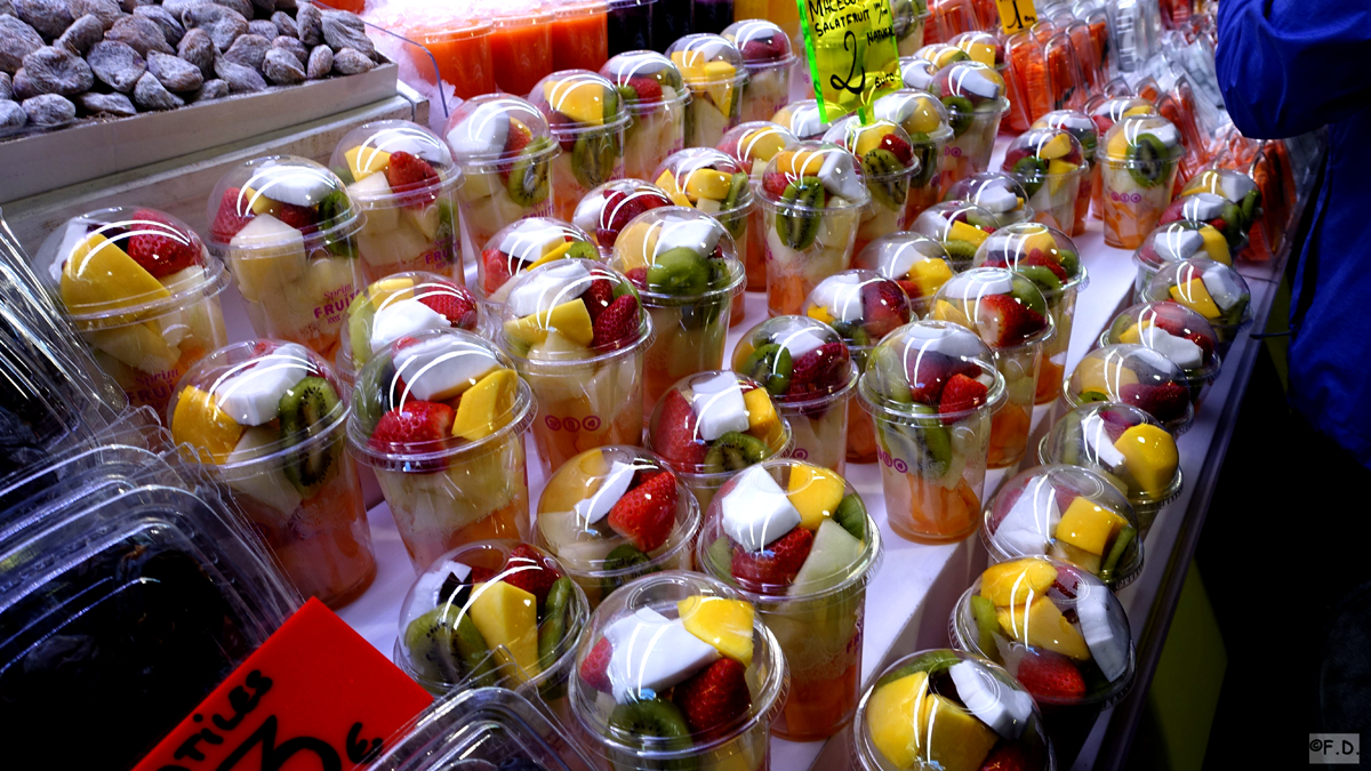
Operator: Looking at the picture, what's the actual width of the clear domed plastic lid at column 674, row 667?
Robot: Just about 8.7 cm.
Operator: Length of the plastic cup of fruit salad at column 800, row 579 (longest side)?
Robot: 13.3 cm.
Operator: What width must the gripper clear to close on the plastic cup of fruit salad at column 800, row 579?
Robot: Close to 8.4 cm.
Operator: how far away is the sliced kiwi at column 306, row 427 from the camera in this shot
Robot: The camera is 53.6 cm from the sliced kiwi at column 306, row 427.
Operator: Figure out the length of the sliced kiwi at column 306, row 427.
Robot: 5.9 cm, roughly.
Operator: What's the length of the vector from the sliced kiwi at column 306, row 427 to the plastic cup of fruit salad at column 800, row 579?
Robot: ~25.2 cm
